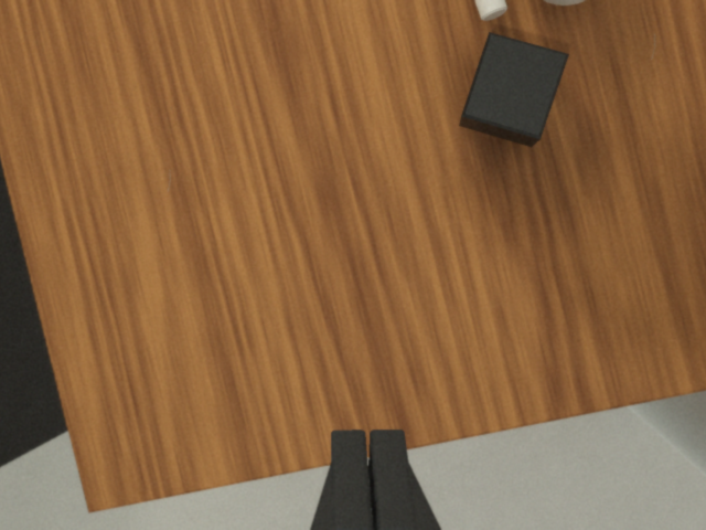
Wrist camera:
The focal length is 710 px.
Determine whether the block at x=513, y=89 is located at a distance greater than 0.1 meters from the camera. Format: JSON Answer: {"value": true}
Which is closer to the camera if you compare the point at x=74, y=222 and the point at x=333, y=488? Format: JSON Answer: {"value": "point at x=333, y=488"}
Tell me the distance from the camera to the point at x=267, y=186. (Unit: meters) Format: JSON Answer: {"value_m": 0.385}
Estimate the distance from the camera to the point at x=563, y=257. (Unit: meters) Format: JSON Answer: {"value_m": 0.369}
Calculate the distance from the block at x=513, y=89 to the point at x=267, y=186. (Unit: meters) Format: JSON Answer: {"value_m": 0.137}
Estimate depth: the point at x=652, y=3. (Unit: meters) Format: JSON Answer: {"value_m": 0.359}
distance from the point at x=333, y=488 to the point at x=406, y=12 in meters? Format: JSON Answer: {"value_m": 0.307}
